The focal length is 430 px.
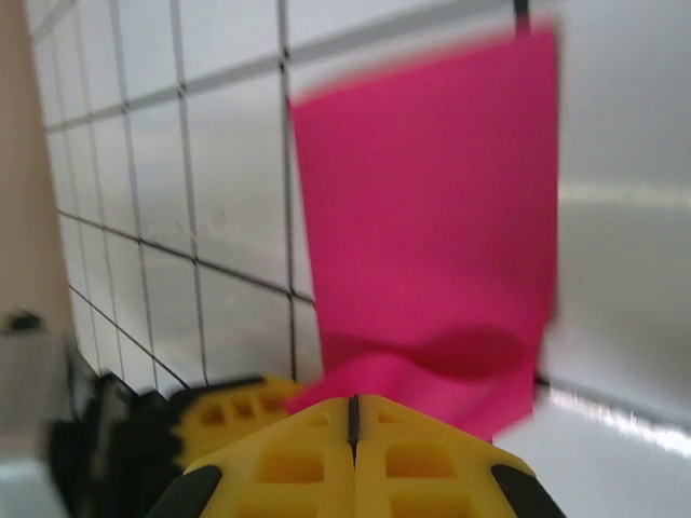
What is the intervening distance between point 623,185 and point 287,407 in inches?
5.36

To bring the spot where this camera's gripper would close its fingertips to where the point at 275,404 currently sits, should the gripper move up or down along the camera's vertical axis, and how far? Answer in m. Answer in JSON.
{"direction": "down", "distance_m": 0.023}

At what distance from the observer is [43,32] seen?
0.46 meters

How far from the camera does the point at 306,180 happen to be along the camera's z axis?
0.17 meters

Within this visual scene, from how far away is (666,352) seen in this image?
0.309 feet

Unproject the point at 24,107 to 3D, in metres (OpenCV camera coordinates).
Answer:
(-0.408, -0.199, 0.536)

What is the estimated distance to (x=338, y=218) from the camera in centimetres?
16.4

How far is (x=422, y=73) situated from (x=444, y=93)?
0.033ft

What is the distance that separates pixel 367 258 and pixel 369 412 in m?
0.08

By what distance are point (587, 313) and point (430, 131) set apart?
67mm

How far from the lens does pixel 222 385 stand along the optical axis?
0.575 ft

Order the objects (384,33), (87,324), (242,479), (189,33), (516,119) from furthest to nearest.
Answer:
(87,324) > (189,33) > (384,33) > (516,119) > (242,479)

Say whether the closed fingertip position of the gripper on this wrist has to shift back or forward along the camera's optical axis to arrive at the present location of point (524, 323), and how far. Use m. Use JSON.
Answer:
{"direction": "forward", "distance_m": 0.024}

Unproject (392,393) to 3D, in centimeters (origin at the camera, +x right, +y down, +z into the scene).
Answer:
(1.7, 4.5, 14.9)

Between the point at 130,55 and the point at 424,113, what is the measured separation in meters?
0.26

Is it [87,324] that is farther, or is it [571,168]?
[87,324]

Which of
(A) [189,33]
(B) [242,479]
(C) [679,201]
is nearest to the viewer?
(B) [242,479]

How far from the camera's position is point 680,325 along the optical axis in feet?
0.30

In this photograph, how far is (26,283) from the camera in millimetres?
575

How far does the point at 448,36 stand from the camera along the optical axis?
12.0cm

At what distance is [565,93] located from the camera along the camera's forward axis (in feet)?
0.33

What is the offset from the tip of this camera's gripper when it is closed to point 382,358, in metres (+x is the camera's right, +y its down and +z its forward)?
(0.011, 0.000, 0.060)

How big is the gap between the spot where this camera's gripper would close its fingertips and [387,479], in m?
0.03

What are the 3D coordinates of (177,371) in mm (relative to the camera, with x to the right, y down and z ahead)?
(-127, 82, 322)

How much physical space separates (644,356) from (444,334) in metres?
0.05

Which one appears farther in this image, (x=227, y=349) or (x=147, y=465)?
(x=227, y=349)

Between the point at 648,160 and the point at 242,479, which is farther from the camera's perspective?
the point at 648,160
